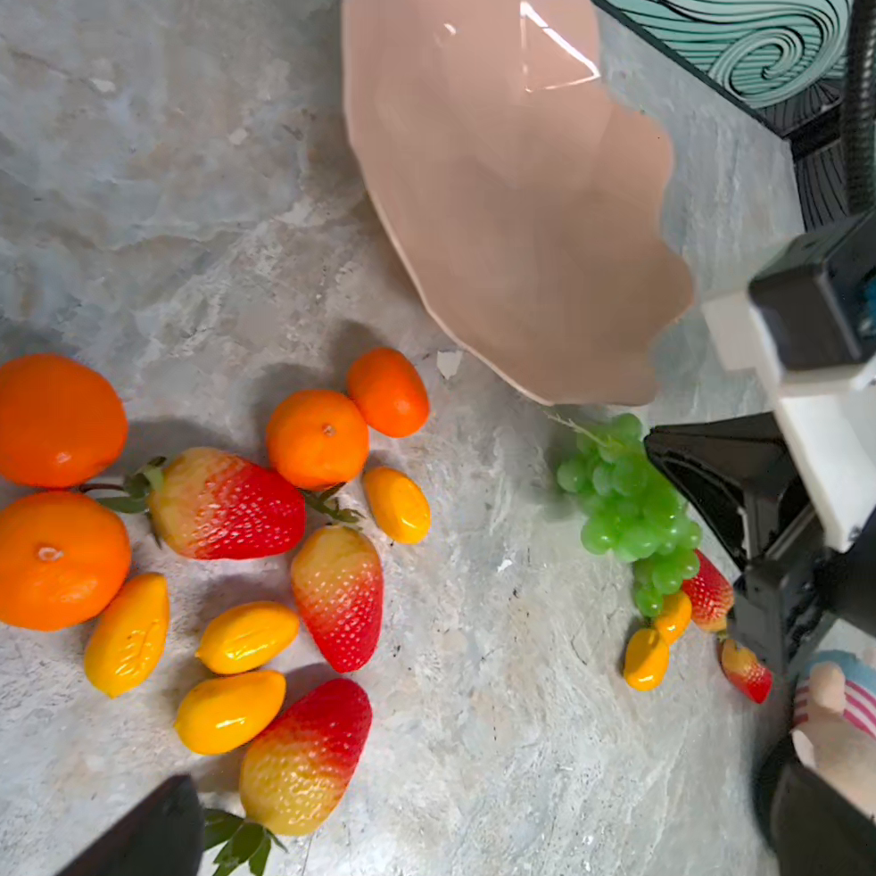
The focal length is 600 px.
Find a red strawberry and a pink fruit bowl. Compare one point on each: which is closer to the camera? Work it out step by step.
Red strawberry: at (335, 567), depth: about 24.8 cm
Pink fruit bowl: at (514, 174), depth: about 39.8 cm
Depths: 24.8 < 39.8
Closer to the camera: red strawberry
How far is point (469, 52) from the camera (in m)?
0.357
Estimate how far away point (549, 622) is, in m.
0.357
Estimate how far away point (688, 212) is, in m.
0.547
